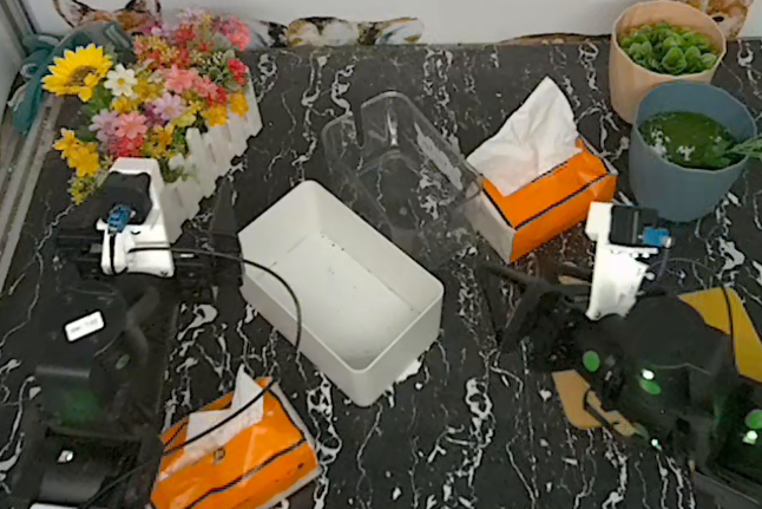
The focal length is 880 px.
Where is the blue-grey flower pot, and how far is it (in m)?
(690, 143), 1.037 m
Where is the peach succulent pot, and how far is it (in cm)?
(651, 44), 106.8 cm
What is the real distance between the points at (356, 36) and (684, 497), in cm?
72.9
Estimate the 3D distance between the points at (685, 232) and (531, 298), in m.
0.430
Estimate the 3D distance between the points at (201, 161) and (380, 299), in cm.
26.9
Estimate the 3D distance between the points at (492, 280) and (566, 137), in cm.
31.0
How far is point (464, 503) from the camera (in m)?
0.849
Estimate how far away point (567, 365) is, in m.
0.686
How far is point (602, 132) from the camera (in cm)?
115.2
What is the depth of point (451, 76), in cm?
121.6
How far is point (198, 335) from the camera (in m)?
0.968
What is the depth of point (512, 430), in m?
0.894
